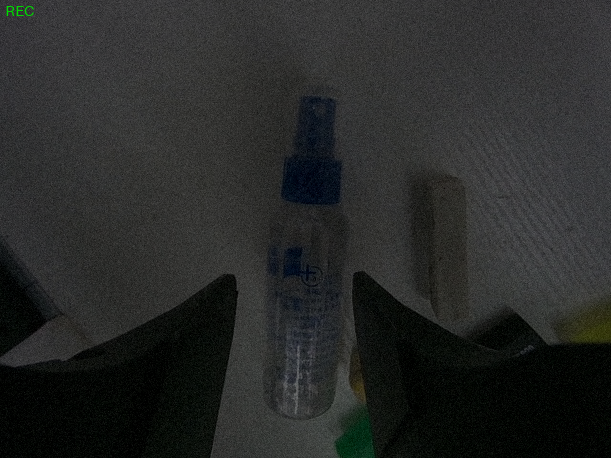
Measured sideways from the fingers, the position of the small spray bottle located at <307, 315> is 0.5 cm to the right.
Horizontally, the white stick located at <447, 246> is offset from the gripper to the right.
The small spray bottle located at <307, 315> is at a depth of 14.5 cm.
